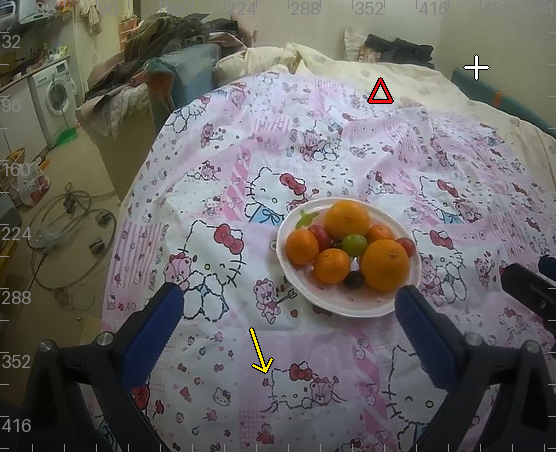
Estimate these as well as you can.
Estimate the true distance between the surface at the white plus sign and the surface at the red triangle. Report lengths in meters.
~0.889 m
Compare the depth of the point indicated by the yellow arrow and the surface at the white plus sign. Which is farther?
the surface at the white plus sign
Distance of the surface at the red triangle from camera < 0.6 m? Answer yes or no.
no
